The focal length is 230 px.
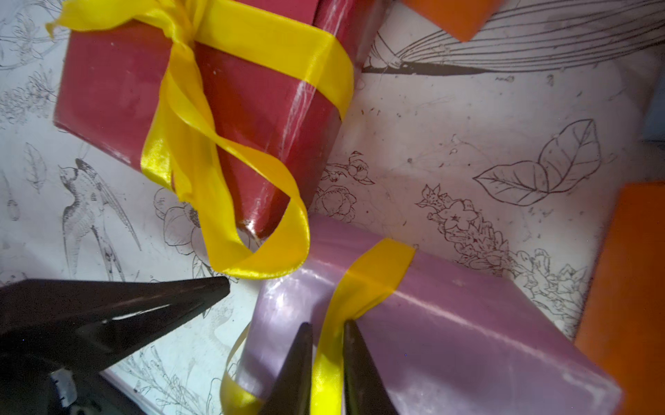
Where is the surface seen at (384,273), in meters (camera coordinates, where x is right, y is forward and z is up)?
(0.025, 0.101, -0.029)

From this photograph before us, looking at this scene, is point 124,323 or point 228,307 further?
point 228,307

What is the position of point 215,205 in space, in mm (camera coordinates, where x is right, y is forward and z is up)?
(-46, 97, -1)

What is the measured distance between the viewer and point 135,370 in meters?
0.232

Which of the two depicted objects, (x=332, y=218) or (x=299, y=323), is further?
(x=332, y=218)

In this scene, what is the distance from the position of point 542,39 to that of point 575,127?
0.169ft

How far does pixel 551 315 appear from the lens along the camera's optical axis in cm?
14.3

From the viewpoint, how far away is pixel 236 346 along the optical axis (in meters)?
0.188

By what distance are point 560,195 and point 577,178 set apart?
12mm

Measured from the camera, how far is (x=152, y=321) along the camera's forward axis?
12.5 centimetres

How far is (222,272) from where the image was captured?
9.4cm

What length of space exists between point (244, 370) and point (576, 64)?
0.761 ft

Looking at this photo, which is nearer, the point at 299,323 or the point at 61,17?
the point at 299,323

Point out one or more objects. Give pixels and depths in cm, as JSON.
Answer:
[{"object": "lilac gift box", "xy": [449, 323], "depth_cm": 8.6}, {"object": "tied yellow bow", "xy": [202, 150], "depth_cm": 9.3}, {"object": "yellow ribbon", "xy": [363, 284], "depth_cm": 9.2}]

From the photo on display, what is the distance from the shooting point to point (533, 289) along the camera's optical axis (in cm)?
14.5

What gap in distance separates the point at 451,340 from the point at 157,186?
0.240 meters

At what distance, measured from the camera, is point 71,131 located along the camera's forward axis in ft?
0.412

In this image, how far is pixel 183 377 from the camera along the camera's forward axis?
218mm
